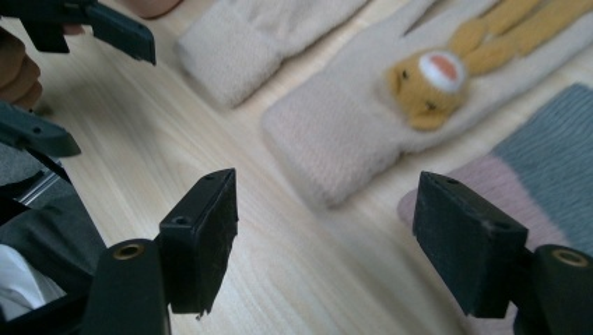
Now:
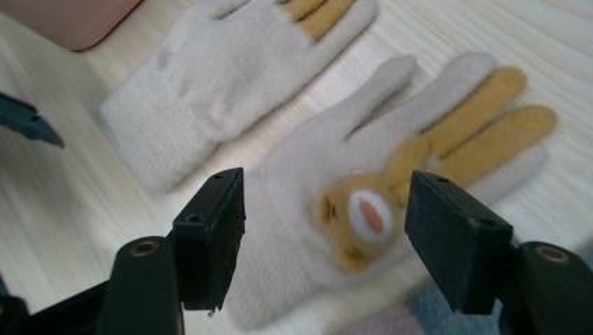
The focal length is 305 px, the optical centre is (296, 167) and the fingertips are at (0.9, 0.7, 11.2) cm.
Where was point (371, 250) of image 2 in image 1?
[446, 103]
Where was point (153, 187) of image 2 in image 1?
[226, 97]
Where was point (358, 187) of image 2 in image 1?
[425, 51]
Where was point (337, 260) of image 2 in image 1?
[411, 123]
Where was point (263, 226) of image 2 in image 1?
[335, 107]
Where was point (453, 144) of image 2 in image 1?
[510, 23]
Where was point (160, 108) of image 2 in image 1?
[231, 33]
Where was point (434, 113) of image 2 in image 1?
[485, 3]
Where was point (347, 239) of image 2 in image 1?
[420, 96]
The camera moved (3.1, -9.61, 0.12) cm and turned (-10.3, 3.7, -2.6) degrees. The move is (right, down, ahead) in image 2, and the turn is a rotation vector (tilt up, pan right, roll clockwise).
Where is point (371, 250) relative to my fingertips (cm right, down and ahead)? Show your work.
Same point in image 1: (446, 103)
Lens distortion: small
Corrected for the turn = (446, 103) rotated by (10.3, -3.7, 2.6) degrees = (433, 53)
Parallax in y = 53 - 250 = -197 px
Pixels from centre = 53 - 167 = -114 px
Depth = (focal length * move down - pixels from centre * move ahead) / parallax = (305 * (-9.61) - (-114) * 0.12) / (-197) = (-2931.05 - (-13.68)) / (-197) = -2917.37 / (-197) = 14.8 cm
Right of the camera = (x - centre x) * depth / focal length = (371 - 296) * 14.8 / 305 = 3.6 cm
Down from the camera = (y - centre y) * depth / focal length = (250 - 167) * 14.8 / 305 = 4.0 cm
From the fingertips = (right, down, depth) - fingertips = (3.6, 4.0, 14.8) - (0.9, 0.7, 11.2) = (2.7, 3.3, 3.6) cm
Between the fingers? no
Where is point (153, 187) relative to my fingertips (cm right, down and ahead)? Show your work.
Same point in image 1: (226, 97)
Lens distortion: small
Corrected for the turn = (226, 97) rotated by (10.3, -3.7, 2.6) degrees = (205, 30)
Parallax in y = 30 - 187 = -157 px
Pixels from centre = 30 - 167 = -137 px
Depth = (focal length * move down - pixels from centre * move ahead) / parallax = (305 * (-9.61) - (-137) * 0.12) / (-157) = (-2931.05 - (-16.44)) / (-157) = -2914.61 / (-157) = 18.6 cm
Right of the camera = (x - centre x) * depth / focal length = (153 - 296) * 18.6 / 305 = -8.7 cm
Down from the camera = (y - centre y) * depth / focal length = (187 - 167) * 18.6 / 305 = 1.2 cm
From the fingertips = (right, down, depth) - fingertips = (-8.7, 1.2, 18.6) - (0.9, 0.7, 11.2) = (-9.6, 0.5, 7.4) cm
Between the fingers? no
